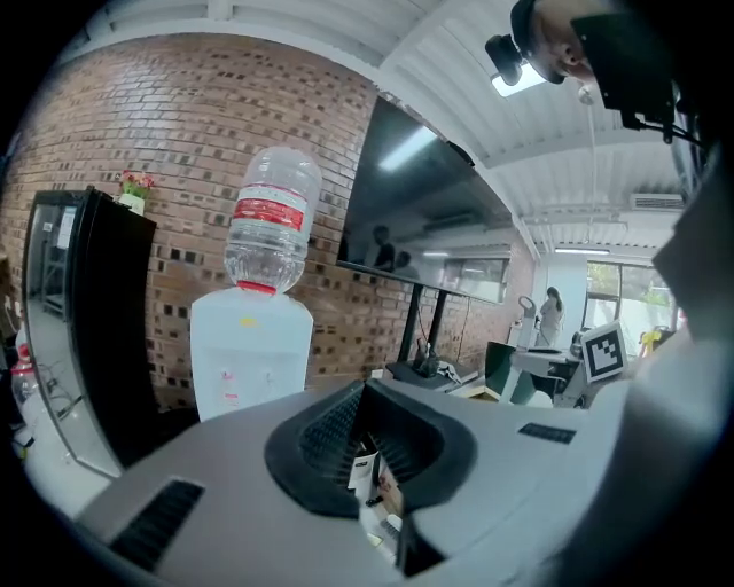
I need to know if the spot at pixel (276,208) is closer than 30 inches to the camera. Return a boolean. True
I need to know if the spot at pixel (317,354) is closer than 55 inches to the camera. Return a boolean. True
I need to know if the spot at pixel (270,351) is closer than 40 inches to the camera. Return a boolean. True
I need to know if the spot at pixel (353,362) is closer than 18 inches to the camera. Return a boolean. False
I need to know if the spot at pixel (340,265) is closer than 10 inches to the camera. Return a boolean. False
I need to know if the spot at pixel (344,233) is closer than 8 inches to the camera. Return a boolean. False
